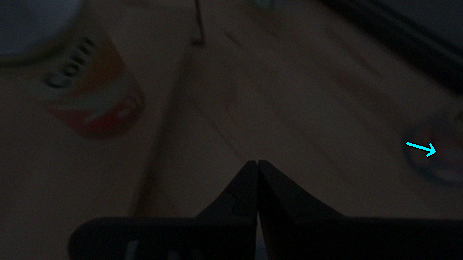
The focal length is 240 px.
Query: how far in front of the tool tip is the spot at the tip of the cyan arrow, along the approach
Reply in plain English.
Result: 8.2 centimetres.
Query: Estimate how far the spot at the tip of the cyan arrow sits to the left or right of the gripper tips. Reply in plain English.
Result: Probably 15.9 centimetres to the right.
